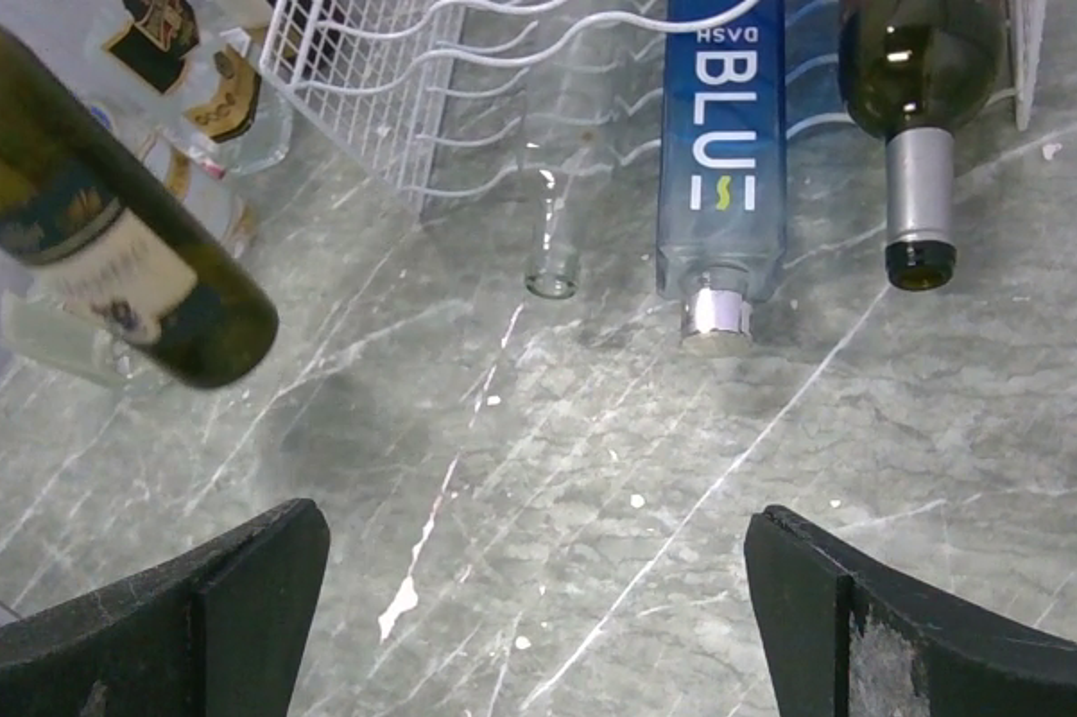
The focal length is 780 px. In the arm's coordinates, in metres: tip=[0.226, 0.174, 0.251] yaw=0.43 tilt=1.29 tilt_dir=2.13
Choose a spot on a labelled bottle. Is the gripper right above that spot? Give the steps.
Labelled bottle: at (721, 207)
Where the gripper would land: (764, 655)
Gap right in the picture ≈ 0.011 m (as if seen from straight overhead; perspective puts the point's pixel left of the landing spot)
Gap up in the picture ≈ 0.193 m
Picture right, in the arm's axes = (cos(yaw), sin(yaw)) = (cos(0.43), sin(0.43)) = (0.909, 0.417)
Picture up, in the arm's axes = (-sin(yaw), cos(yaw)) = (-0.417, 0.909)
Move = gap right × picture right + gap up × picture up = 0.011 × (0.909, 0.417) + 0.193 × (-0.417, 0.909) = (-0.070, 0.180) m
New position = tip + move = (0.226, 0.174) + (-0.070, 0.180) = (0.156, 0.354) m
Length of the move = √((-0.070)² + 0.180²) = 0.193 m
Lined up (within 0.02 m)? 0.193 ≥ 0.02, so no
